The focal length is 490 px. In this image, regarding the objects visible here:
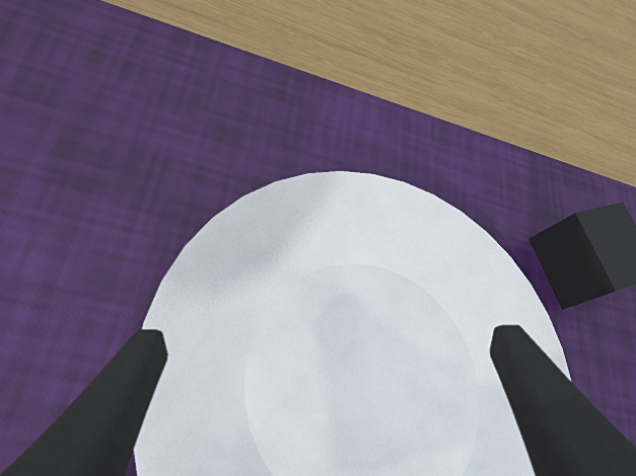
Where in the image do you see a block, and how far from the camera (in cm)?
(593, 254), 25.2 cm

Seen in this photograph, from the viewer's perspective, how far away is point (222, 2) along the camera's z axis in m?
1.214

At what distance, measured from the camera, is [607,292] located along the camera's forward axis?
249mm

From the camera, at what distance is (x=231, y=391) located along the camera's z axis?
0.196m

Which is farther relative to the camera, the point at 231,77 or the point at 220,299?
the point at 231,77

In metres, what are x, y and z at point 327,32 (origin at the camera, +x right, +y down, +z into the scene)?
(0.024, -0.539, 1.291)

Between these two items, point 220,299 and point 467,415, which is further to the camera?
point 467,415

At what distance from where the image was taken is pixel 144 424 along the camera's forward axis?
0.171 meters

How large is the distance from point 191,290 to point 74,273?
1.91 inches

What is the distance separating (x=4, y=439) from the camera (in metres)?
0.172

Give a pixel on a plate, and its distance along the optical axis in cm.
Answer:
(338,340), 22.1 cm

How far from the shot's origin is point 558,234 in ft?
0.883

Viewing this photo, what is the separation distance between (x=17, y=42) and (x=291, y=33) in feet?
3.622

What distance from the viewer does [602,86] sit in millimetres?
1610

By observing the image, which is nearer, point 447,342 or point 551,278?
point 447,342

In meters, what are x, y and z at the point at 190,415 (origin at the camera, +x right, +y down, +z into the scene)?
(-0.047, 0.066, 0.182)

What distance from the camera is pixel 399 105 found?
0.974 ft

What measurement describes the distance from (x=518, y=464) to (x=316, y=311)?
11.3 cm

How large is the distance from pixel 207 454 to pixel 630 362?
0.783 feet
